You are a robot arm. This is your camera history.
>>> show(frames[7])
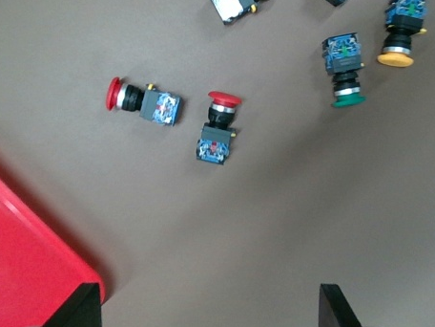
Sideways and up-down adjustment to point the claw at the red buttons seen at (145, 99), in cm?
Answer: 8.6 left and 9.7 up
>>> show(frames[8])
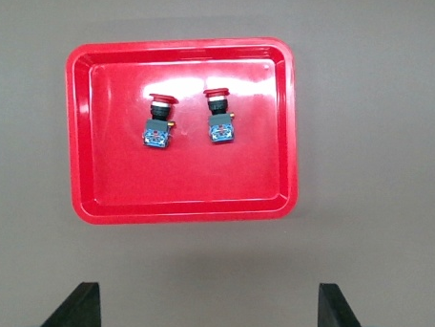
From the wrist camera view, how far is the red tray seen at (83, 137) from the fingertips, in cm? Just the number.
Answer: 44.7
